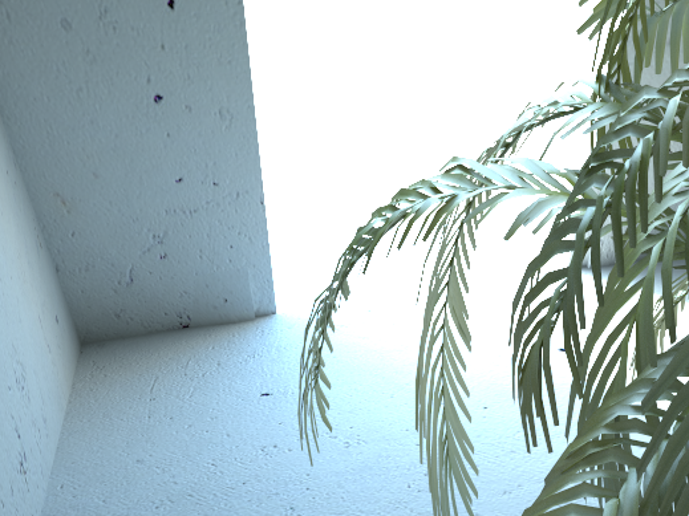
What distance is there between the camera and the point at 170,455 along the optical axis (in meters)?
1.97

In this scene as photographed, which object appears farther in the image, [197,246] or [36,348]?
[197,246]

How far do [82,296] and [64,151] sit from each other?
431mm

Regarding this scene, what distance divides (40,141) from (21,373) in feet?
1.43

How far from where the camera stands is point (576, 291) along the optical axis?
0.88 m

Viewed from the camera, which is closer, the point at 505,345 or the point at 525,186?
the point at 525,186

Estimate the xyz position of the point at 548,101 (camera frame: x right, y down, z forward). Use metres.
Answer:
(0.22, -0.17, 1.25)

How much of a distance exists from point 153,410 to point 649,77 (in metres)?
1.11

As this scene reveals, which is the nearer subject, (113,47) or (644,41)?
(644,41)

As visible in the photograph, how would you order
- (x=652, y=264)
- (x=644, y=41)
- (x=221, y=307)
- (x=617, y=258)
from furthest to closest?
1. (x=221, y=307)
2. (x=644, y=41)
3. (x=652, y=264)
4. (x=617, y=258)

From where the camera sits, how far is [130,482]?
1896mm

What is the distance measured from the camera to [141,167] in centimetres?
215

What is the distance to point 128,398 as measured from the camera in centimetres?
223

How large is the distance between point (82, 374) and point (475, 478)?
948mm

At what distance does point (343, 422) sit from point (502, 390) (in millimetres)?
288

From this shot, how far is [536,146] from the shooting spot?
275 centimetres

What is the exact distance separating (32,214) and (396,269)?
890 millimetres

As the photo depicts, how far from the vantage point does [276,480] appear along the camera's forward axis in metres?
1.84

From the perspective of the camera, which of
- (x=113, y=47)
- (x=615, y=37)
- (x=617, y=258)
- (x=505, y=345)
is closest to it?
(x=617, y=258)

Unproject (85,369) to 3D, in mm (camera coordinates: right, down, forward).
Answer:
(-521, 225, 2407)

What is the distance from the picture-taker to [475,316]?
2.43 m

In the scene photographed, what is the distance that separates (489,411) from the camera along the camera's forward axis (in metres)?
1.98

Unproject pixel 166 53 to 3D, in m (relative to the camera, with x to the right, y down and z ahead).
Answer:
(-0.29, -0.33, 1.95)
